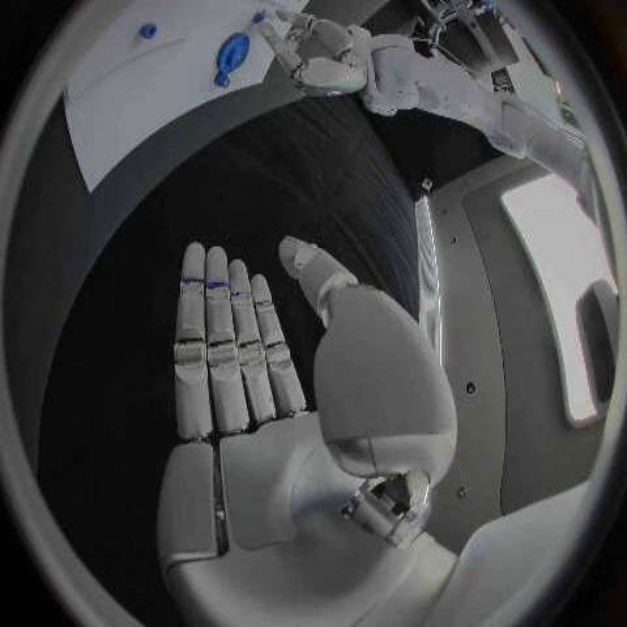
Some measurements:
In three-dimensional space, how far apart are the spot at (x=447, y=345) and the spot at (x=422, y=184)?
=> around 1.60 m
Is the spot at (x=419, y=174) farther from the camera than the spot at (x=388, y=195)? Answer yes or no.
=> yes
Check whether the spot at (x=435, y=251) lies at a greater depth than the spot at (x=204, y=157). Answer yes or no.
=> yes
